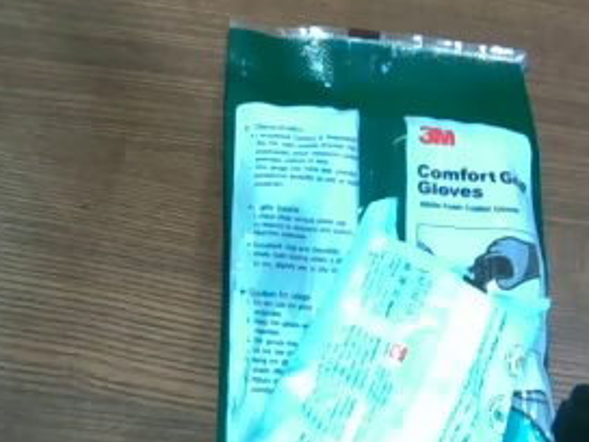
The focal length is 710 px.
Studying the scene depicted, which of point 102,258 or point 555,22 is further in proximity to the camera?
point 555,22

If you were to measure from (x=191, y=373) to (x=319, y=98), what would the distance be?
0.408 ft

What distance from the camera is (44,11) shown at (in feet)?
0.960

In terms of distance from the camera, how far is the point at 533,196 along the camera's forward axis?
0.306 m

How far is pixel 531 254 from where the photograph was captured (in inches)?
11.58

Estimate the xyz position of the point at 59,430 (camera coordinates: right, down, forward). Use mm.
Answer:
(-85, 76, 250)

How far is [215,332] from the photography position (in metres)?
0.274

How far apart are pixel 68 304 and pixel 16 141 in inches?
2.78

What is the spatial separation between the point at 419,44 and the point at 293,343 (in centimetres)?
15.2

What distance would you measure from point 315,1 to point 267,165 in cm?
9.3

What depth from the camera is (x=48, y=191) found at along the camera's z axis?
0.272 metres

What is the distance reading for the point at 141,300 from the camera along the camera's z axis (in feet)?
0.885

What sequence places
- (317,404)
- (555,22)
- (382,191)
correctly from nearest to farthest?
(317,404), (382,191), (555,22)

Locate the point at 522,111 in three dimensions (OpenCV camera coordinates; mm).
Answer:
(99, -49, 324)

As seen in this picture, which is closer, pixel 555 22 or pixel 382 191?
pixel 382 191

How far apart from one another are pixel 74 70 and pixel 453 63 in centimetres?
17.0

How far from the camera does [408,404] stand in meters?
0.241

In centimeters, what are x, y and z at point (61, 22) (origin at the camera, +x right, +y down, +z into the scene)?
(-10.2, -8.7, 29.3)

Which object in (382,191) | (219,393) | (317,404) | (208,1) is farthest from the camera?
(208,1)

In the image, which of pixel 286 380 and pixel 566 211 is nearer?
pixel 286 380

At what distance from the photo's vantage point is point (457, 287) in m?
0.254

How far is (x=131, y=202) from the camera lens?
27.9 cm

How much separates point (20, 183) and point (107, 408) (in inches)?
3.71
